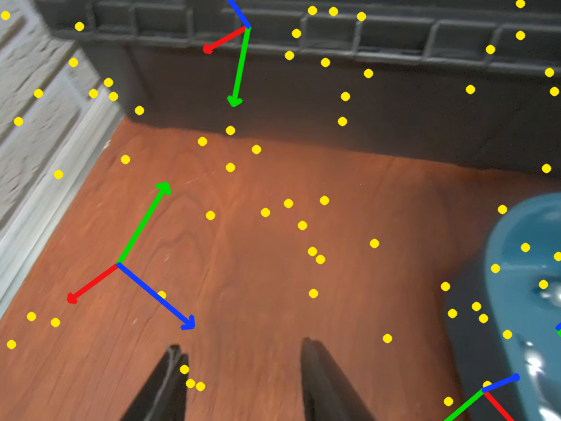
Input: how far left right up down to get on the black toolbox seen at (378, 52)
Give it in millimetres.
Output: 64 millimetres to the right, 77 millimetres up
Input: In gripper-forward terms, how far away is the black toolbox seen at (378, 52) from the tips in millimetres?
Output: 92 millimetres
